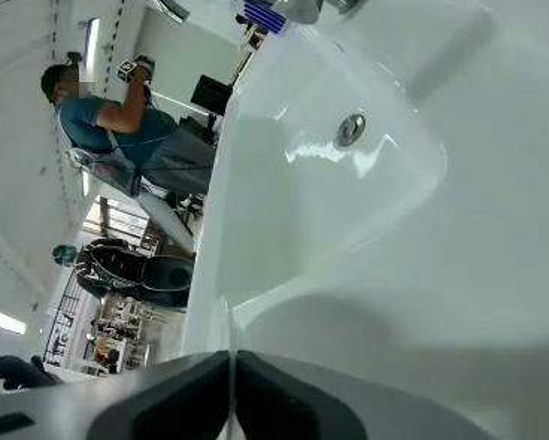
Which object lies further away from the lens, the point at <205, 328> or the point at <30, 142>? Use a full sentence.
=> From the camera's viewpoint, the farther of the point at <205, 328> and the point at <30, 142> is the point at <30, 142>.
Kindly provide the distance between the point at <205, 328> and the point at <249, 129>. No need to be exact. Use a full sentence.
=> Measured in 3D, the distance from the point at <205, 328> to the point at <249, 129> is 540 mm.
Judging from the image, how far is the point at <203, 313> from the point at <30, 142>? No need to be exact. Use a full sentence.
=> The segment joining the point at <203, 313> and the point at <30, 142> has a length of 3607 mm.
